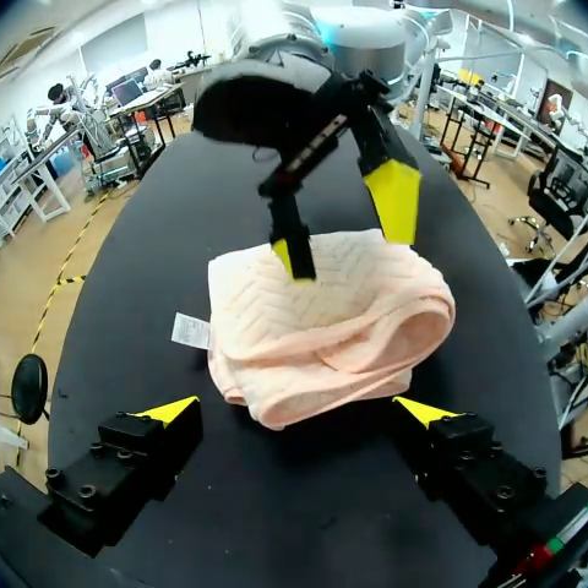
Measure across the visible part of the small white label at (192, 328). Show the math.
Actual size ≈ 2.9 cm
Edges: (188, 346), (195, 317)
Size in pixels = √((195 − 188)² + (346 − 317)²) = 30 px
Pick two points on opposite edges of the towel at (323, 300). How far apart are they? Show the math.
Actual size ≈ 12.2 cm
Edges: (309, 241), (348, 403)
Size in pixels = √((348 − 309)² + (403 − 241)²) = 167 px
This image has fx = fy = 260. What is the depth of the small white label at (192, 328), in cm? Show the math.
Distance = focal length × actual size / size in pixels = 260 × 2.9 / 30 = 25.1 cm
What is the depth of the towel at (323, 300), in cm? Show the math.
Distance = focal length × actual size / size in pixels = 260 × 12.2 / 167 = 19.0 cm
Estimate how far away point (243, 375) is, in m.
0.186
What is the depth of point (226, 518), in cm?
16.7
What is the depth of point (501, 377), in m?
0.220
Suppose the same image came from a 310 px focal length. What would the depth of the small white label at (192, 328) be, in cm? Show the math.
Distance = focal length × actual size / size in pixels = 310 × 2.9 / 30 = 30.0 cm
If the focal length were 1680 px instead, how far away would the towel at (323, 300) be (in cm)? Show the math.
Distance = focal length × actual size / size in pixels = 1680 × 12.2 / 167 = 122.7 cm
